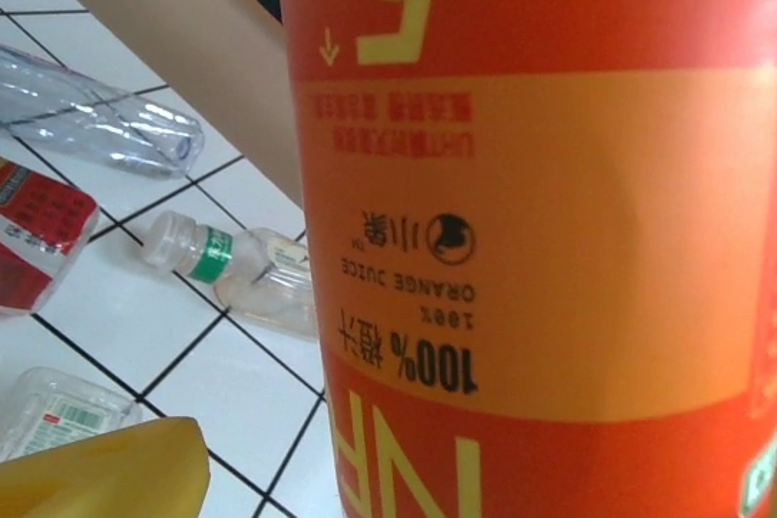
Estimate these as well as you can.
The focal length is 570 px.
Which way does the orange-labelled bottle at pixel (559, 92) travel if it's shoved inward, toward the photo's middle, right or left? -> Left.
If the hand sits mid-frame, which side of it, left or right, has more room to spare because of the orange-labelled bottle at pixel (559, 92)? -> Left.
